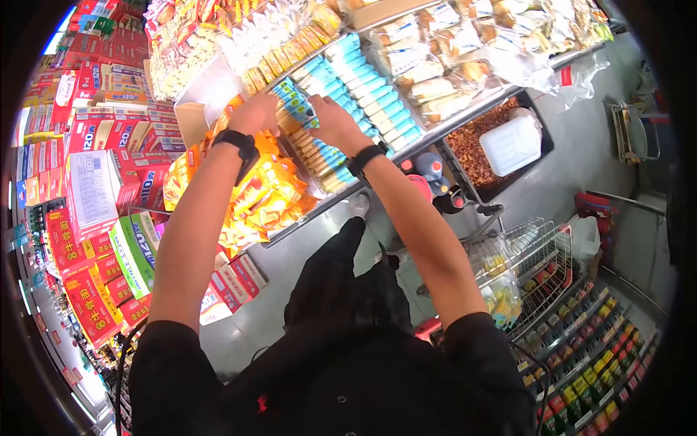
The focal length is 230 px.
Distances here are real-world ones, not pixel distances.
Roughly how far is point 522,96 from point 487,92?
607mm

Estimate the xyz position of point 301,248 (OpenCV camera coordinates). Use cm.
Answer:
(-31.7, 23.4, 162.0)

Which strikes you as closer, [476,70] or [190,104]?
[476,70]

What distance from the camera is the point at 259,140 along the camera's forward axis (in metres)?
0.356

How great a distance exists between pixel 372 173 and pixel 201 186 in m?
0.227

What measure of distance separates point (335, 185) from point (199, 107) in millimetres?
682

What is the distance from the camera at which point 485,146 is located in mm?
803

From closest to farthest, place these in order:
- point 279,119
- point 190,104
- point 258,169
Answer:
point 258,169 < point 279,119 < point 190,104

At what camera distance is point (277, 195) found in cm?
42.8

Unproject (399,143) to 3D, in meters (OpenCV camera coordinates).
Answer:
(0.131, -0.170, 0.498)

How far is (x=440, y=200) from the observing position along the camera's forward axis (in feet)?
3.521

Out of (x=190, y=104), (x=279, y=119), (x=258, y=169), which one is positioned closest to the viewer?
(x=258, y=169)

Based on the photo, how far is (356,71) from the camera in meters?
0.475

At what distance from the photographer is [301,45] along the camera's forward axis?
16.41 inches

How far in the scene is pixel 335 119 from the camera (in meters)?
0.354

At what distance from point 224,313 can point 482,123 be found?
1784mm

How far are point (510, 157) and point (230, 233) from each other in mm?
1025

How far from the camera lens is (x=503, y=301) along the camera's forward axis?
680 millimetres

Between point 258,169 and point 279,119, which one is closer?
point 258,169

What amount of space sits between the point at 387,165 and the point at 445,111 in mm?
307

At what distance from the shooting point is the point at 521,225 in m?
0.874

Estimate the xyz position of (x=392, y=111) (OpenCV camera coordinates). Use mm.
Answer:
(113, -245, 478)
